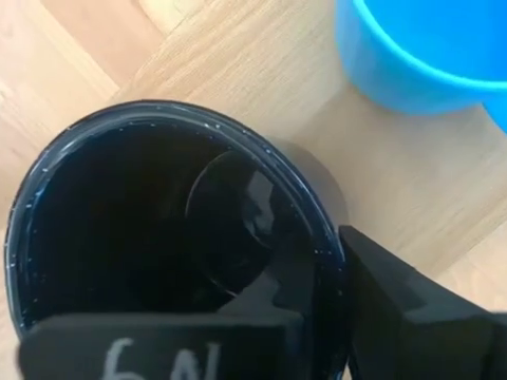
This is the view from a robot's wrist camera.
<question>Suppose the image is mirrored across its vertical midline. Is the blue cup at (463,53) then left or right of centre?</question>
<answer>left</answer>
<question>A bar sliding in from the left side of the image would reach which one last, the blue cup at (463,53) or the black cup at (167,232)?</question>
<answer>the blue cup</answer>
<question>Would the black cup at (167,232) be on the left or right hand side of a person facing the camera head-on?</question>
<answer>right</answer>
<question>Trimming the image upward from its lower edge, which of the blue cup at (463,53) or the black cup at (167,232) is the first to be trimmed off?</question>
<answer>the black cup</answer>
